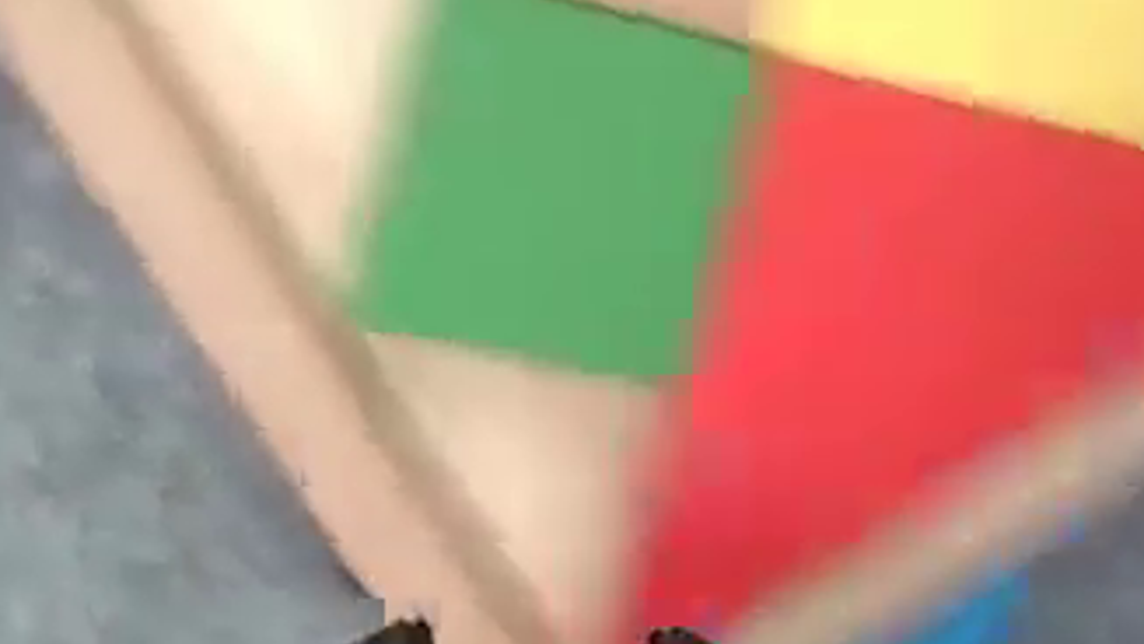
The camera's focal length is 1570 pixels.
<question>In standard image coordinates, where y grows downward, which of the red triangle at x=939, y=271 or the green square has the larger y value?</question>
<answer>The red triangle.</answer>
<question>Sliding the red triangle straight sideways out of the frame, which way is the shorter trip, right or left?</question>
<answer>Right.</answer>
<question>Sharing only one half of the picture, right or left, which half would mostly show the red triangle?</question>
<answer>Right.</answer>
